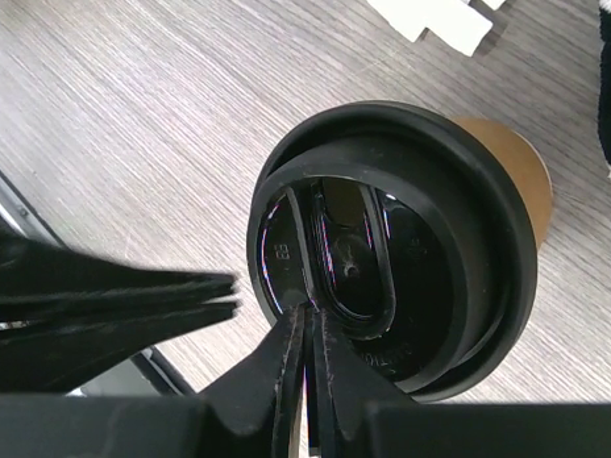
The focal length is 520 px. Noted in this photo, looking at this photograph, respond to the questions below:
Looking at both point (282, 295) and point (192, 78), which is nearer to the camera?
point (282, 295)

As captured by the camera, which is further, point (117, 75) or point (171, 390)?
point (171, 390)

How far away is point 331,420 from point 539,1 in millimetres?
174

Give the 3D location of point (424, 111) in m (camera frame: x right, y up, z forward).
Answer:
(0.030, 0.030, 0.132)

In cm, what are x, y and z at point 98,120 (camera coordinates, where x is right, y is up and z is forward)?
(-14.4, 7.5, 36.5)

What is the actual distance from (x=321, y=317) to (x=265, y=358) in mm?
34

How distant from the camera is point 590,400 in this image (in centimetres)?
21.0

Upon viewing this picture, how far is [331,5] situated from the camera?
234 mm

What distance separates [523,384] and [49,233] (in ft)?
1.33

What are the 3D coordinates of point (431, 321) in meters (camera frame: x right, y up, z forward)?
(0.032, -0.024, 0.129)

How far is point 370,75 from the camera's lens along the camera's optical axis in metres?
0.23

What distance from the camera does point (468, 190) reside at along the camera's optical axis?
123 millimetres

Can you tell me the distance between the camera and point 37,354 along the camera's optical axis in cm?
10.5

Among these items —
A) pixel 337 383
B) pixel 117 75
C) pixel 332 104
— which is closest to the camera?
pixel 337 383

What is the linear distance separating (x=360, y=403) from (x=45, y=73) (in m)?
0.40

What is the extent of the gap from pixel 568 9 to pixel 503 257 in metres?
0.11

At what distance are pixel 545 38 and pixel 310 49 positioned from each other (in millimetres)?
105

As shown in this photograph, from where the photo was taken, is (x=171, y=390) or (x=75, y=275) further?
(x=171, y=390)

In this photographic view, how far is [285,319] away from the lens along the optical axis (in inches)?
5.26

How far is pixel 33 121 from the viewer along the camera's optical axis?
16.50 inches

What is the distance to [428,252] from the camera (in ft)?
0.41

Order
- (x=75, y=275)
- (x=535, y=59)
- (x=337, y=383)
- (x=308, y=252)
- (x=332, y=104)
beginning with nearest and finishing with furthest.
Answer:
(x=337, y=383)
(x=75, y=275)
(x=308, y=252)
(x=535, y=59)
(x=332, y=104)

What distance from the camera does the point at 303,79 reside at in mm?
254
